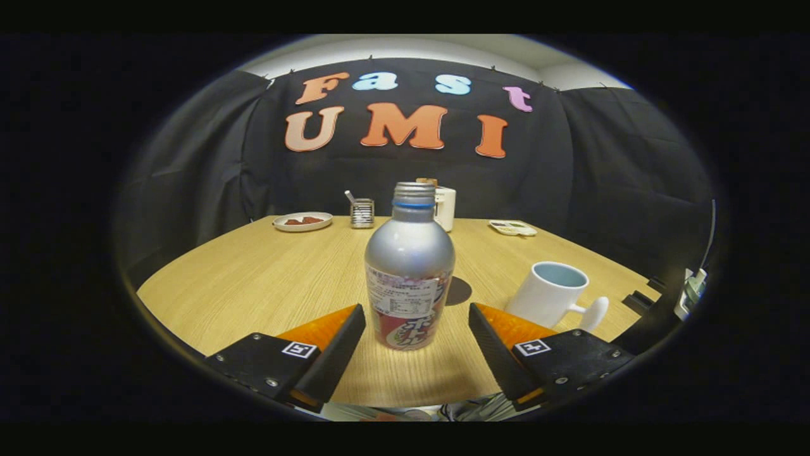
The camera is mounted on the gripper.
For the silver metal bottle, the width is 61 millimetres.
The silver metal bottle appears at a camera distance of 129 millimetres.
